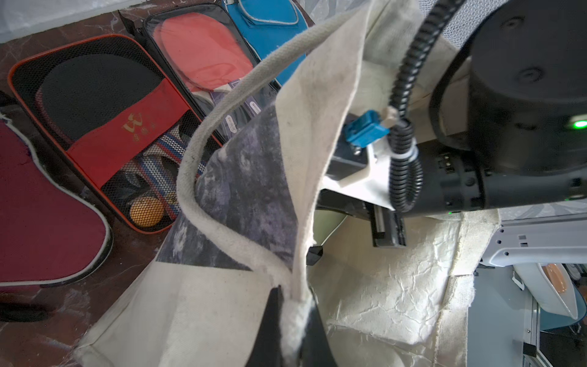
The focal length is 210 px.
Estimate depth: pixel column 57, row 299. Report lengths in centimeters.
24 cm

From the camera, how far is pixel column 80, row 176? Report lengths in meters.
0.26 m

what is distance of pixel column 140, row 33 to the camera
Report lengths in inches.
14 in

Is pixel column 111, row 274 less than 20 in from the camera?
Yes

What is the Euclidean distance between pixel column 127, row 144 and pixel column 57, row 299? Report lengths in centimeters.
19 cm

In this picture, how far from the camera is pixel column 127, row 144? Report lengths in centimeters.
28 cm

